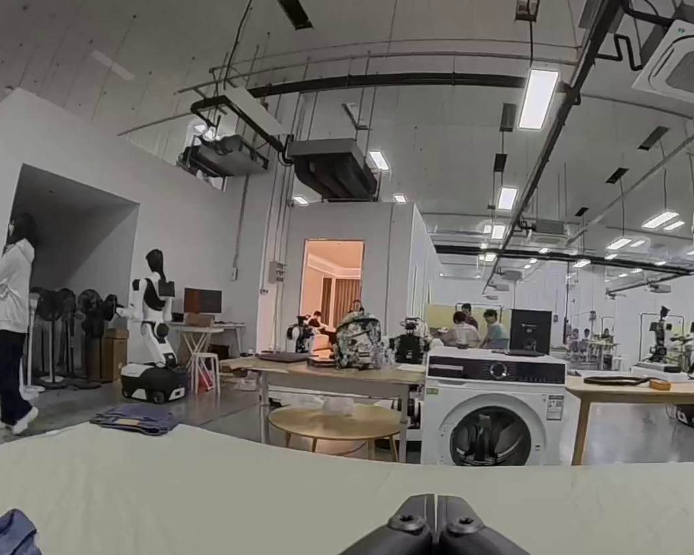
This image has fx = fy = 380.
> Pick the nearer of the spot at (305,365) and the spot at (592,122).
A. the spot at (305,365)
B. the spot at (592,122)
A. the spot at (305,365)
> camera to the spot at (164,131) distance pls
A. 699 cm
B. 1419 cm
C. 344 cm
A. 699 cm
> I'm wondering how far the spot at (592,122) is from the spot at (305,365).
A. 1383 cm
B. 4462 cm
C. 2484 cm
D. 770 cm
D. 770 cm
